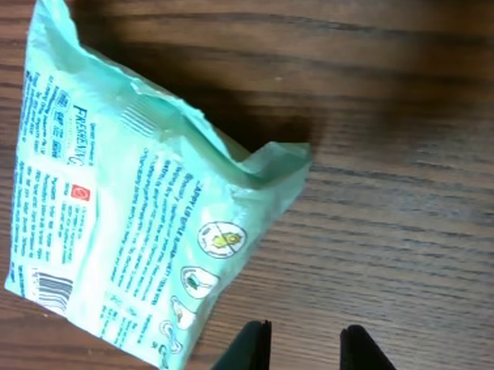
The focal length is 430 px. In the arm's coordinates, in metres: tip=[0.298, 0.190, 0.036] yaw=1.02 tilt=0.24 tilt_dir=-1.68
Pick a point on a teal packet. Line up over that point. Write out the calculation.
Teal packet: pixel (148, 201)
Where the gripper would land: (339, 232)
Gap right in the image: about -0.047 m
Gap up in the image: about 0.018 m
Image right, in the arm's axes = (cos(yaw), sin(yaw)) = (cos(1.02), sin(1.02)) = (0.523, 0.852)
Image up, in the arm's axes = (-sin(yaw), cos(yaw)) = (-0.852, 0.523)
Move = gap right * image right + gap up * image up = -0.047 * (0.523, 0.852) + 0.018 * (-0.852, 0.523) = (-0.040, -0.031) m
New position = tip + move = (0.298, 0.190) + (-0.040, -0.031) = (0.258, 0.159) m
Distance to move = sqrt((-0.040)^2 + (-0.031)^2) = 0.051 m
Lined up to begin with (within 0.02 m)? 0.051 >= 0.02, so no
